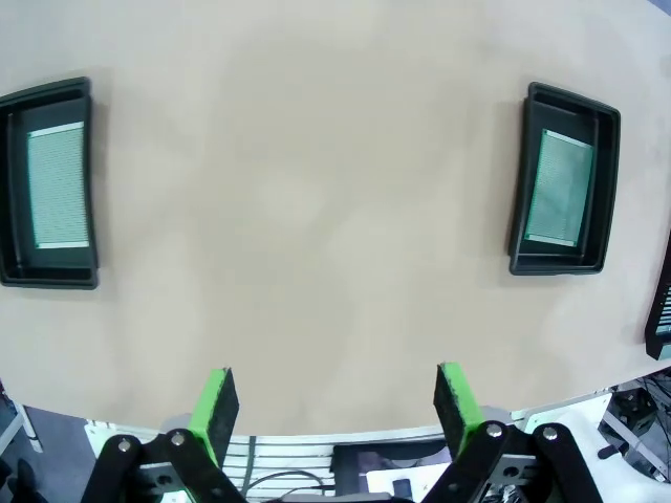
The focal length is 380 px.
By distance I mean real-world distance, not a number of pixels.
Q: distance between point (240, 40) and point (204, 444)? 12.2 in
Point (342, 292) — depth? 14.2 in
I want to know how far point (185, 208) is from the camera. 12.5 in
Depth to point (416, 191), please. 13.5 in
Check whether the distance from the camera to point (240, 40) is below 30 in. Yes
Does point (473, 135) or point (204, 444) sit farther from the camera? Point (473, 135)
